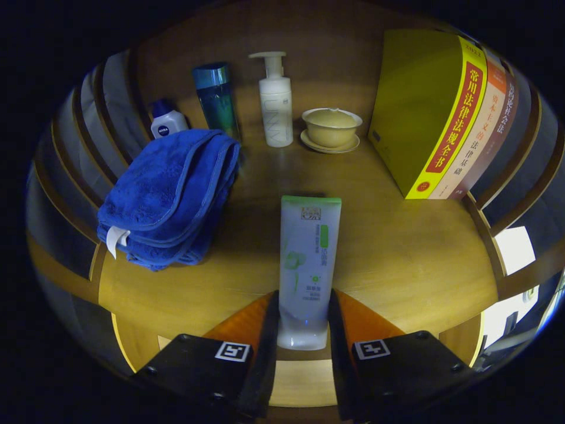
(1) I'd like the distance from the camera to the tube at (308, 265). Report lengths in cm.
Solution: 11.8 cm
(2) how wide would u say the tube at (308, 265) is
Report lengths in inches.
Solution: 1.3 in
